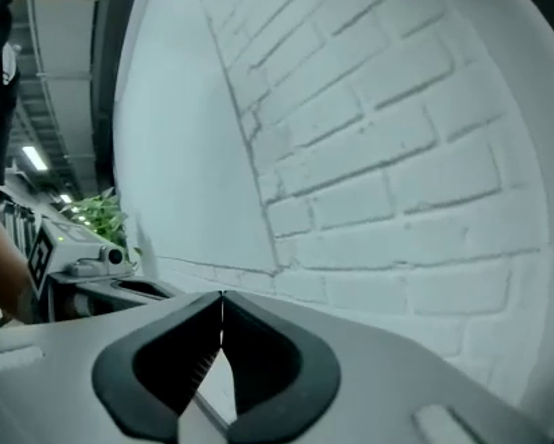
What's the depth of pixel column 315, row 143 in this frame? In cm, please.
The camera is 29.1 cm from pixel column 315, row 143.
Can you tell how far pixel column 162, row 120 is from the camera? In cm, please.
The camera is 66.2 cm from pixel column 162, row 120.
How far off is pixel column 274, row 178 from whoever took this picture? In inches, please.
Depth: 14.1 in.
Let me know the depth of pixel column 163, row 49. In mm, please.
564 mm.
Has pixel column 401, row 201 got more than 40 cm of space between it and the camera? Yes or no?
No.
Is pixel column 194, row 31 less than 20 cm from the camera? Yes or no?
No.
